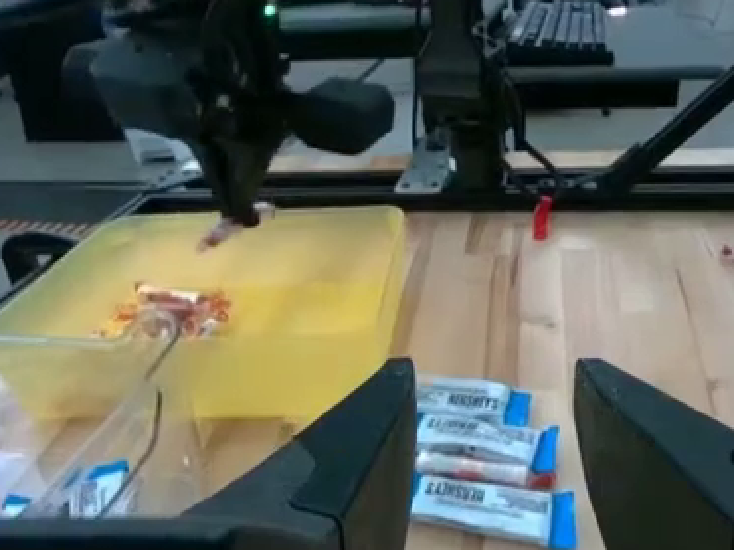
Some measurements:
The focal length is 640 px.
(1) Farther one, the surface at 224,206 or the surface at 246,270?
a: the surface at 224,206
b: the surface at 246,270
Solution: b
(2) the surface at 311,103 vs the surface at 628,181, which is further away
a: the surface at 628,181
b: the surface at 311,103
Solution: a
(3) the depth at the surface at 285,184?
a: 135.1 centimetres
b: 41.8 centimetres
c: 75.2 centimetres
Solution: c
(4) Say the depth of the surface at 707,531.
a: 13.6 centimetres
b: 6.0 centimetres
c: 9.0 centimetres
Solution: b
